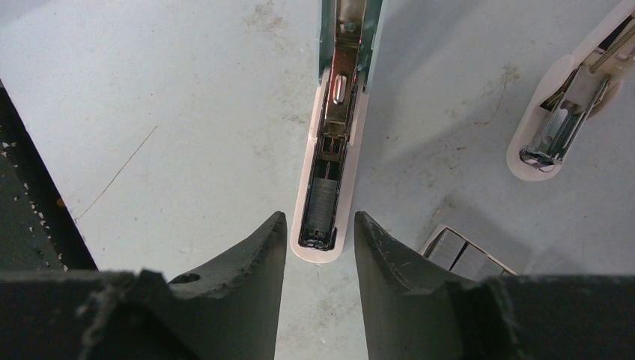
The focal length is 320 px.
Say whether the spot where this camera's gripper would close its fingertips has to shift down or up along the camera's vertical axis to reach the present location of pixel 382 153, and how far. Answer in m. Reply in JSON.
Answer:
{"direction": "up", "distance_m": 0.033}

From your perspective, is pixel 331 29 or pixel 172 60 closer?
pixel 331 29

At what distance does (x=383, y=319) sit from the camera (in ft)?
0.252

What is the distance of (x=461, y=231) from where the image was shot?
0.591 ft

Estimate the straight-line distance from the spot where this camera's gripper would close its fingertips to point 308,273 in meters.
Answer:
0.049

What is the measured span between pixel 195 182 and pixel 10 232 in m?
0.116

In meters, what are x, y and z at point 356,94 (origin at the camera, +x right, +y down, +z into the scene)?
(0.018, -0.042, 0.160)

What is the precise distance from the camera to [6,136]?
200 mm

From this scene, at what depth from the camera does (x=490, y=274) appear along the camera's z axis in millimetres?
166

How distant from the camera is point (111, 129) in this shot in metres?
0.197

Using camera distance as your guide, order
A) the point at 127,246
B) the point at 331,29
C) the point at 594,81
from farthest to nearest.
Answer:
the point at 127,246
the point at 594,81
the point at 331,29

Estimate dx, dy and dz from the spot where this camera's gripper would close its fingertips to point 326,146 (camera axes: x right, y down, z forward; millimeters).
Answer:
(4, -35, 10)

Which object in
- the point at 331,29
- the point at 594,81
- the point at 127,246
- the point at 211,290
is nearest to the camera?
the point at 211,290

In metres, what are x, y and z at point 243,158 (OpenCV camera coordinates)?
(-0.045, -0.013, 0.191)

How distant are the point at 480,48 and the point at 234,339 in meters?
0.199

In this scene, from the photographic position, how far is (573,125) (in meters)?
0.164

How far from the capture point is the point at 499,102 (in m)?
0.185

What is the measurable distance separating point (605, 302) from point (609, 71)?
18.1 centimetres

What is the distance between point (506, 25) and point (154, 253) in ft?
0.811

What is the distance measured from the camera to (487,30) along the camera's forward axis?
18.9 cm

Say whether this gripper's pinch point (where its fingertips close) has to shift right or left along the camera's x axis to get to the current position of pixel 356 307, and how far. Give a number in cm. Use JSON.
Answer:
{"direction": "right", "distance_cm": 2.1}

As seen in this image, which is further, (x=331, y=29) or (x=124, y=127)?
(x=124, y=127)

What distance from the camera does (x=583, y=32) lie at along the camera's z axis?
7.29 inches

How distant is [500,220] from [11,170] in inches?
11.53

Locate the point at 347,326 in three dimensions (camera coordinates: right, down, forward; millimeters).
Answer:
(15, 81, 179)

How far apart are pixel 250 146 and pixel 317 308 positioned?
10.1 cm

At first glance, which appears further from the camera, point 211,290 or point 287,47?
point 287,47
